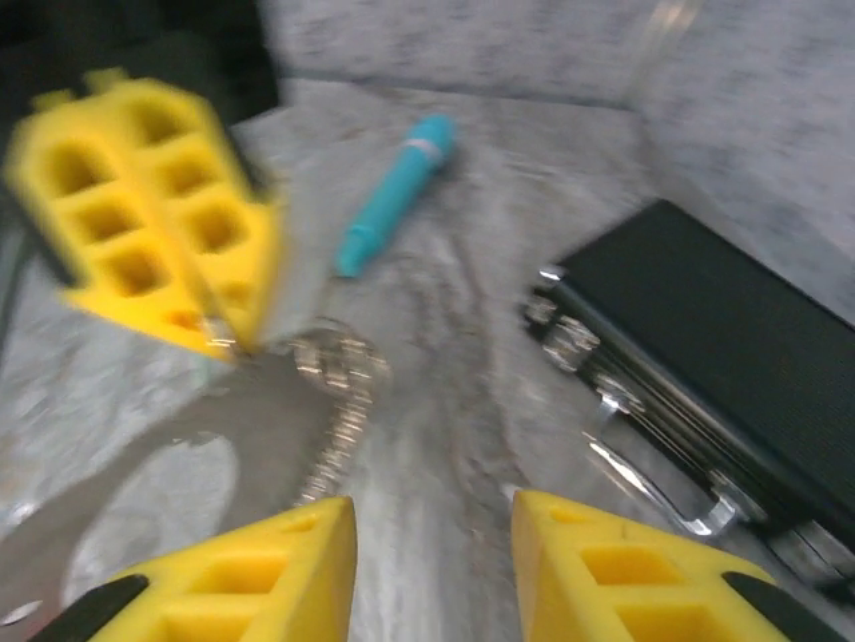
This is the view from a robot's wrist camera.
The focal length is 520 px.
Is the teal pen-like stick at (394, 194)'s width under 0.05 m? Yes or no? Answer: yes
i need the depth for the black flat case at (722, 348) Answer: Its depth is about 0.37 m.
